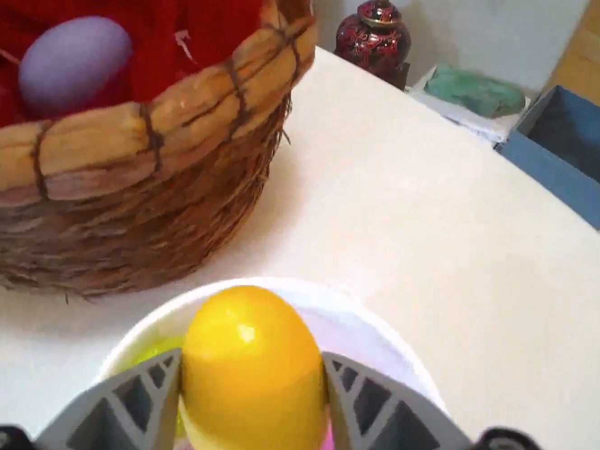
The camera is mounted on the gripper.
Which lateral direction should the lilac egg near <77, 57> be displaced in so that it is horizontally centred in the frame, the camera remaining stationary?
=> right
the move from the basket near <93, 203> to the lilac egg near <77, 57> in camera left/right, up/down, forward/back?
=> 0.012 metres to the left, 0.062 metres up, 0.010 metres forward
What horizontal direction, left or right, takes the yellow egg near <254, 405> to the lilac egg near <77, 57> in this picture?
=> left
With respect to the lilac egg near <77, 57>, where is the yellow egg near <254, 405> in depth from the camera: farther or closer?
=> closer
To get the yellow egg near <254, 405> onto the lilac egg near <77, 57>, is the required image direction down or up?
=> up
